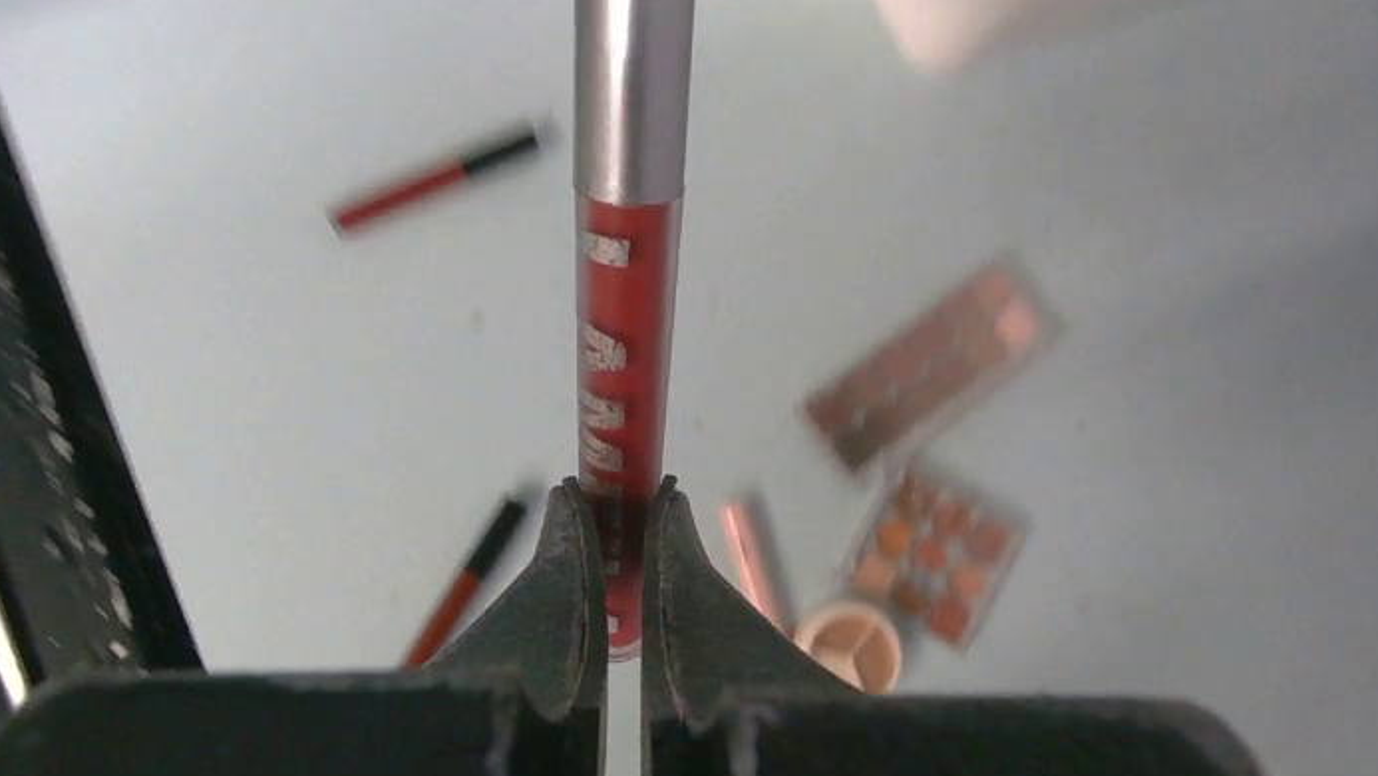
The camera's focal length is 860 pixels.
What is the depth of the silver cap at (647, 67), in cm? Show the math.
Actual span ≈ 1.2 cm
Edge pixels: (577, 66), (688, 68)
Span in the image = √((688 − 577)² + (68 − 66)²) = 111 px
Depth = focal length × actual span / span in the image = 860 × 1.2 / 111 = 9.3 cm
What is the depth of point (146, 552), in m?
0.386
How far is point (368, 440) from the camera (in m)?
0.396
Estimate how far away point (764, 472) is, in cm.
41.2
